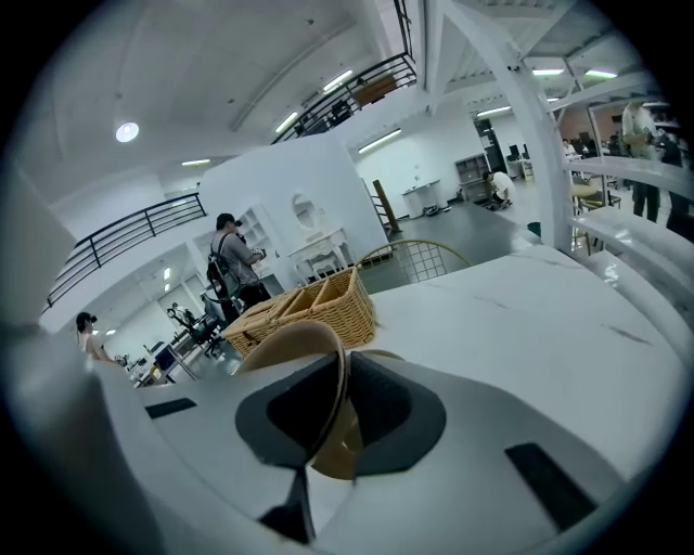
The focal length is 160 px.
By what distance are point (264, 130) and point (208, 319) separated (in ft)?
26.484

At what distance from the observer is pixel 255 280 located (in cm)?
146.5

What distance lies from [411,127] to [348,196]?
11.128 ft

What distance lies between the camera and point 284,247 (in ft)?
10.169

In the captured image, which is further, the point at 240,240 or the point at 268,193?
the point at 268,193

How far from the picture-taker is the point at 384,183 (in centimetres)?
427.8

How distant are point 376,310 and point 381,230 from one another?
2.257m

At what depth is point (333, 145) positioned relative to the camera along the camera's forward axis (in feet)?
6.630

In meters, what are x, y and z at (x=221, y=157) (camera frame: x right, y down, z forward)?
(-4.591, -4.275, 4.358)

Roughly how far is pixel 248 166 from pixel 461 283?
3729 millimetres

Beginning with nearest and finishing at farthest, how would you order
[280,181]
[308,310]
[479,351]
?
[479,351]
[308,310]
[280,181]

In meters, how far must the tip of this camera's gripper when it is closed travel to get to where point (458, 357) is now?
0.146

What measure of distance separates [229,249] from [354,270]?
4.894 feet

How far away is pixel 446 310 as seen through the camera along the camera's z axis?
225mm

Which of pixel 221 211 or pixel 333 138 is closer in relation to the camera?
pixel 333 138

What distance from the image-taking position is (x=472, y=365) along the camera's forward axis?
0.134m

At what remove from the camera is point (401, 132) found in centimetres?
347.5

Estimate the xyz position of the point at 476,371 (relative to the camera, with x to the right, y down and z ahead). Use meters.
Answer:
(0.133, 0.100, 0.126)

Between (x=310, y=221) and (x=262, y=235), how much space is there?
1.108 meters

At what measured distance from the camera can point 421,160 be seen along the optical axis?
3.665m

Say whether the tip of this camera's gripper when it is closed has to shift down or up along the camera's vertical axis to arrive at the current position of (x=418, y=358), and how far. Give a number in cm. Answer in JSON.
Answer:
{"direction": "down", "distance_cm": 5.1}

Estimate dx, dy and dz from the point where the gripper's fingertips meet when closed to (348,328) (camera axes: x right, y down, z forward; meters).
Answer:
(0.010, 0.032, 0.137)

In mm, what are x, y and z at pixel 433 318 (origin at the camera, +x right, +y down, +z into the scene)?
(131, 67, 227)

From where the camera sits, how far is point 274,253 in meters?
3.090

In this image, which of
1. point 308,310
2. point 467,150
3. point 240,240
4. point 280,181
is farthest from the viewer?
point 467,150

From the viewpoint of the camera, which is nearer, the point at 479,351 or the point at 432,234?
the point at 479,351

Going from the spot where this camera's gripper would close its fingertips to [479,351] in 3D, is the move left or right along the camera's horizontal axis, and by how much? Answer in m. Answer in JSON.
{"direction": "right", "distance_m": 0.155}
